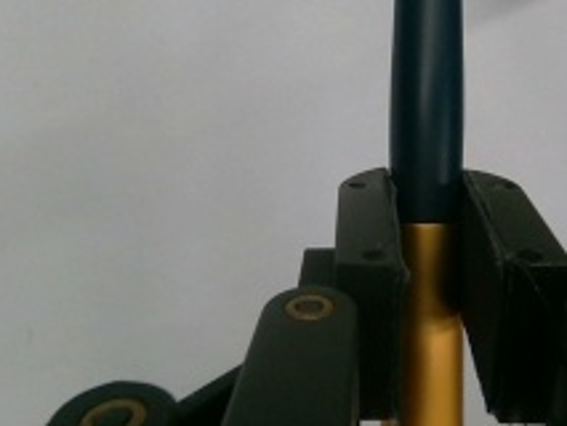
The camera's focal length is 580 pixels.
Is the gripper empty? No, there is something between its jaws.
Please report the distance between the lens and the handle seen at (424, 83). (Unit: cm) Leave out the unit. 8
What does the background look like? The background is a plain, pale grey surface.
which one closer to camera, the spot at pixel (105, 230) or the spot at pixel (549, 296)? spot at pixel (549, 296)
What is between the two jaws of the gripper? A slim object with a shiny metallic section is between the gripper's jaws.
